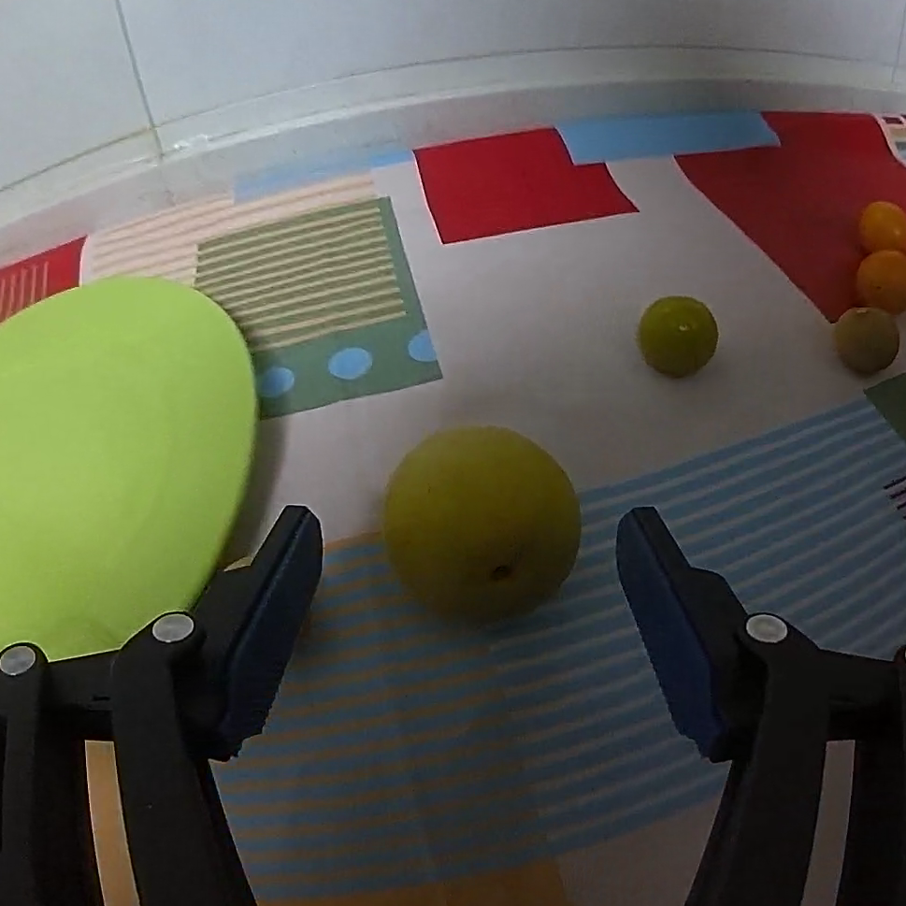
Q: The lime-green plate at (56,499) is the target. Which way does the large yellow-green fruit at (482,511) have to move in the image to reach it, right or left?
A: Left.
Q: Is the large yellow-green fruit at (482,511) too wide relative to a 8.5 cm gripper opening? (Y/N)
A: N.
